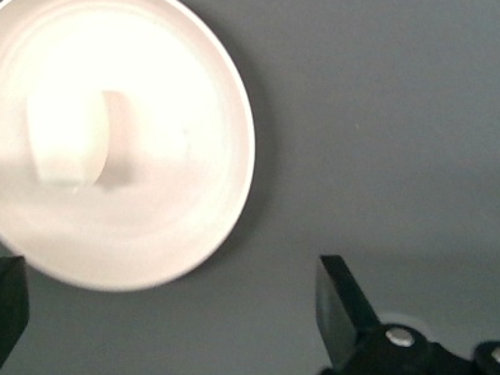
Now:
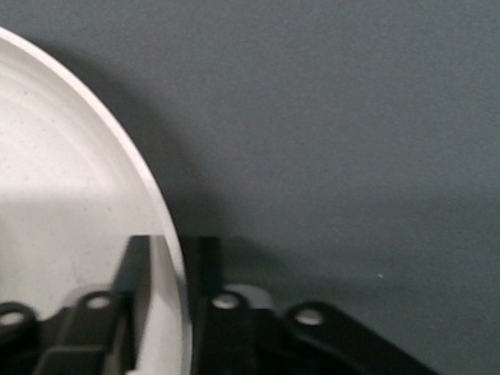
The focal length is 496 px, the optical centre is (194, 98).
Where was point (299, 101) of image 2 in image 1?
[314, 27]
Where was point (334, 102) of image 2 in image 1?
[334, 28]
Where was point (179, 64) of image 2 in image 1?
[244, 6]
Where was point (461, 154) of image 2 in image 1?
[404, 57]
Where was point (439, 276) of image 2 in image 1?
[390, 125]
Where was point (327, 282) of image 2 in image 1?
[327, 130]
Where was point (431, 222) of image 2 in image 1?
[386, 95]
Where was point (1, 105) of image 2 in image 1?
[141, 31]
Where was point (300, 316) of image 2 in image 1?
on the gripper
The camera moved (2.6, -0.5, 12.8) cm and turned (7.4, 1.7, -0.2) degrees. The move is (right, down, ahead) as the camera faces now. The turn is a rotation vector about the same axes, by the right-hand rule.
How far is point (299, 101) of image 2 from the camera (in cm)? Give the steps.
In image 1: (314, 27)
Lens distortion: small
Corrected for the turn = (314, 27) rotated by (-7.4, -1.7, 0.2) degrees = (298, 92)
Shift in y = 92 - 101 = -9 px, too small to triangulate
Estimated depth ~ 16.3 cm
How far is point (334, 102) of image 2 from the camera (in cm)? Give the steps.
In image 1: (334, 28)
Lens distortion: small
Corrected for the turn = (334, 28) rotated by (-7.4, -1.7, 0.2) degrees = (317, 93)
Shift in x = 317 - 334 = -17 px
Pixels from centre = 317 - 194 = 123 px
Depth = (focal length * move right - pixels from centre * move ahead) / shift = (496 * 2.6 - 123 * 12.8) / (-17) = (1289.6 - 1574.4) / (-17) = -284.8 / (-17) = 16.8 cm
